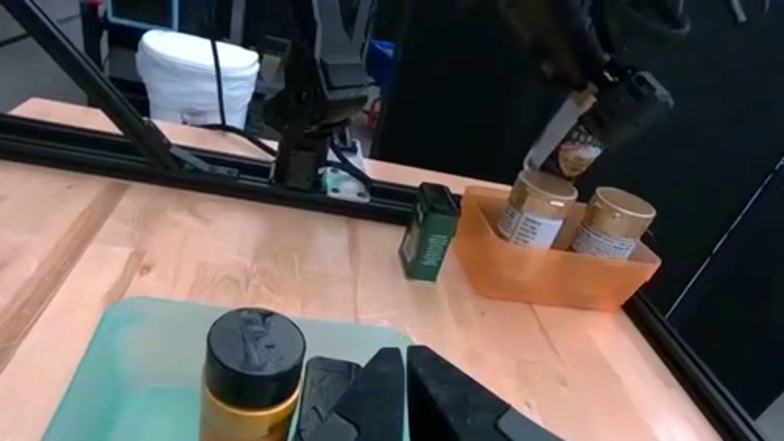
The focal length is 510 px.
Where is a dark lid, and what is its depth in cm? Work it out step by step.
Position in the image: (256, 343)
Opposite edges: (249, 407), (259, 309)
Size in pixels = sqrt((259 - 249)^2 + (407 - 309)^2) = 99 px
True size ≈ 4.6 cm
Depth = focal length * true size / size in pixels = 510 * 4.6 / 99 = 23.7 cm
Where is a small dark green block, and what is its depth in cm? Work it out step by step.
Position in the image: (432, 226)
Opposite edges: (415, 280), (444, 186)
Size in pixels = sqrt((444 - 415)^2 + (280 - 186)^2) = 98 px
True size ≈ 9.5 cm
Depth = focal length * true size / size in pixels = 510 * 9.5 / 98 = 49.4 cm
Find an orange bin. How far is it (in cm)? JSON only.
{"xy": [554, 278], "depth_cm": 48.6}
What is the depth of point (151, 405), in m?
0.32
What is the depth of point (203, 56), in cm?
185.2
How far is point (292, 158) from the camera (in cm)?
54.5
